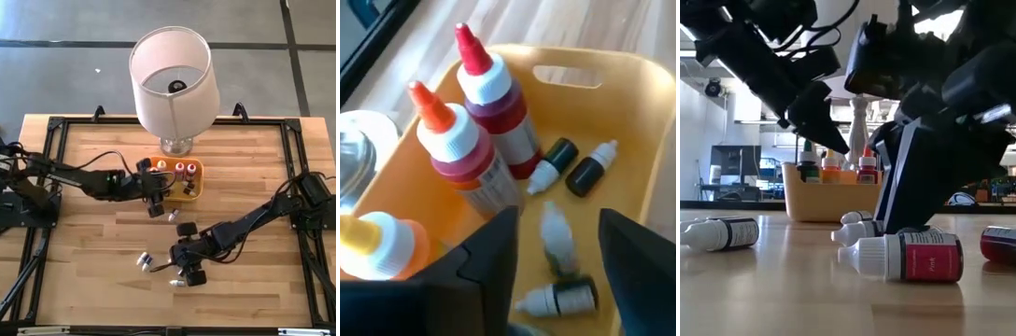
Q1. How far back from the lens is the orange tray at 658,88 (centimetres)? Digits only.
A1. 16.1

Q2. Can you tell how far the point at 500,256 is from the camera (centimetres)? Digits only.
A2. 7.0

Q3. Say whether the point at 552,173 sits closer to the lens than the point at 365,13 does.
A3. yes

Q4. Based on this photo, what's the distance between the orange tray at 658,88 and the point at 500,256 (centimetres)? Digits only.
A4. 14.1

